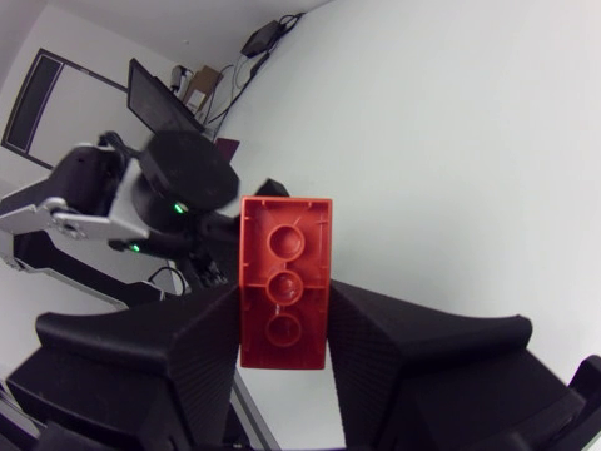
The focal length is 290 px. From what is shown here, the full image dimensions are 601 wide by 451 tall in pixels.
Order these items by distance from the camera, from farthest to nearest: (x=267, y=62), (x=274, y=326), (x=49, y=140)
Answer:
1. (x=49, y=140)
2. (x=267, y=62)
3. (x=274, y=326)

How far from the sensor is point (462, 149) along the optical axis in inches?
10.09

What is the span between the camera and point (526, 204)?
190 mm

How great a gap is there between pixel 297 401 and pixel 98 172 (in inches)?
12.81

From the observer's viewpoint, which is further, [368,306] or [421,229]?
[421,229]

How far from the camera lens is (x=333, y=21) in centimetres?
59.8

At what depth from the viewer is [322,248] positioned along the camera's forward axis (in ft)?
0.349

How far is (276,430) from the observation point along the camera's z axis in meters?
0.306

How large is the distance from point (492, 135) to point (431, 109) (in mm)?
94

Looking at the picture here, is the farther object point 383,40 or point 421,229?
point 383,40

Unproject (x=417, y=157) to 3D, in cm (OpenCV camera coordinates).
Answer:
(13.4, -7.6, 30.1)

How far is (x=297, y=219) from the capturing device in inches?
4.23

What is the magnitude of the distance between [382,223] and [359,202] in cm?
5.0

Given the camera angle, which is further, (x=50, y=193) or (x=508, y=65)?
(x=508, y=65)

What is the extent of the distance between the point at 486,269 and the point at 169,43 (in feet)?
7.640

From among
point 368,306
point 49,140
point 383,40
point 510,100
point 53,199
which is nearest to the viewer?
point 368,306

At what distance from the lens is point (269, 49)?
89.7cm

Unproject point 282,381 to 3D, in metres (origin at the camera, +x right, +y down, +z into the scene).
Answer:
(-0.022, 0.205, 0.334)

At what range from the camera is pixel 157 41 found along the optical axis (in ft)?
5.628

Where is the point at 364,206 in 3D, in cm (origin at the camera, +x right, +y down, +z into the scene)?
(7.8, -2.3, 34.0)

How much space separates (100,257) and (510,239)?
2.706 metres

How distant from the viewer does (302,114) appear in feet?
1.768

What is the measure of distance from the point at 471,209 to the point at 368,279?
13.1cm
